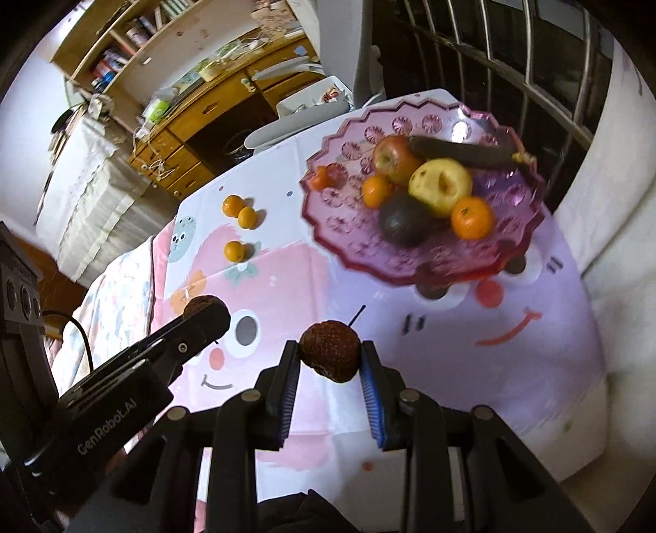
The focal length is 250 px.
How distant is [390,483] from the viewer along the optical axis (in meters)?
0.200

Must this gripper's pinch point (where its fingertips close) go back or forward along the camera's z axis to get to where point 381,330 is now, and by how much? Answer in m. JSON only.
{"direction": "forward", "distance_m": 0.133}

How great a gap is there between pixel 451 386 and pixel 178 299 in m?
0.463

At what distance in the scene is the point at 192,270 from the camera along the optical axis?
1.393 feet

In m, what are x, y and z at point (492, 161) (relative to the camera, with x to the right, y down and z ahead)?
(0.179, -0.132, 0.206)

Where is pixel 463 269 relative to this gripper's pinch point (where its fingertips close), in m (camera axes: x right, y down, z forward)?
(0.111, -0.047, 0.058)

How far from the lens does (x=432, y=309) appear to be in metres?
0.248

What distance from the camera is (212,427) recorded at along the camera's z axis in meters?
0.065

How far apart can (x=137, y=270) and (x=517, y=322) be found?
1080 mm

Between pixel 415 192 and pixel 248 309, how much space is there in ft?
0.864

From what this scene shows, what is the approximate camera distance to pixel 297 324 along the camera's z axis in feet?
0.996

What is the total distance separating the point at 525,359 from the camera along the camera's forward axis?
0.623 ft

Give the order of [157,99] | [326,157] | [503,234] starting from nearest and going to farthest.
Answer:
[503,234] < [326,157] < [157,99]

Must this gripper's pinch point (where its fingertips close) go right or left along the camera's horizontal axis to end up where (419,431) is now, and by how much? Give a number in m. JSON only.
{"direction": "right", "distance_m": 0.025}

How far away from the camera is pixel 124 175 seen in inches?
40.59

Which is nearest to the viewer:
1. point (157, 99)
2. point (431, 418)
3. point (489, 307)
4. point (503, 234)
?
point (431, 418)

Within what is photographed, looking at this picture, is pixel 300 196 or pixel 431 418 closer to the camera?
pixel 431 418

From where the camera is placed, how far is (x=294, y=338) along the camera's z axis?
11.78 inches

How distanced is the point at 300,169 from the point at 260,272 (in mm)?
191

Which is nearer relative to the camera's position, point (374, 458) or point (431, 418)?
point (431, 418)

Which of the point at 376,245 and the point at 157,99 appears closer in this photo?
the point at 376,245

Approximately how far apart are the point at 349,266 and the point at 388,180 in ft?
0.424

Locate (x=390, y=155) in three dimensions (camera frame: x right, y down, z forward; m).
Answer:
(0.073, -0.150, 0.261)

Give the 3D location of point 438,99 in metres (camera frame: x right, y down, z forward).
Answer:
(0.205, -0.343, 0.343)

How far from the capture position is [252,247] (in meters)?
0.377

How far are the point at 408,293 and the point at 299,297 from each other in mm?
135

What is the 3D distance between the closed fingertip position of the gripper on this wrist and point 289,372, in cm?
3.8
